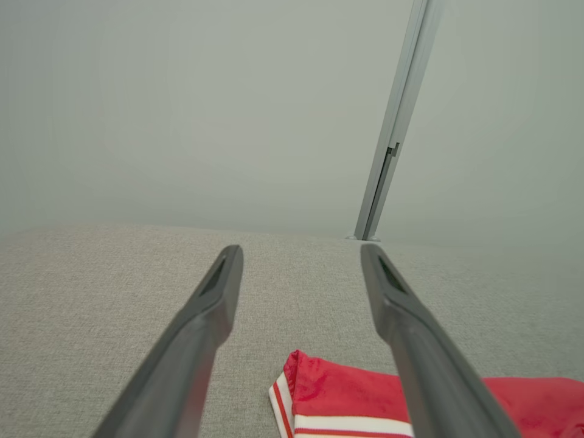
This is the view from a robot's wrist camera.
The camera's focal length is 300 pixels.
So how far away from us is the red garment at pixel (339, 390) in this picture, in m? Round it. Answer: About 0.21 m.
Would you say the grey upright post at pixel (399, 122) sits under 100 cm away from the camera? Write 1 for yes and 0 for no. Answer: 1
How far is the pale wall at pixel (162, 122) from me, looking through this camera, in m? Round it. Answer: About 0.64 m.
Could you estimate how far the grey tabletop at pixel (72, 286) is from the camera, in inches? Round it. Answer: About 13 in.
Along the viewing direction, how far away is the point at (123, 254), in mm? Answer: About 389 mm.
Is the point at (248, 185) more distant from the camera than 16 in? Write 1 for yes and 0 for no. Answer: 1
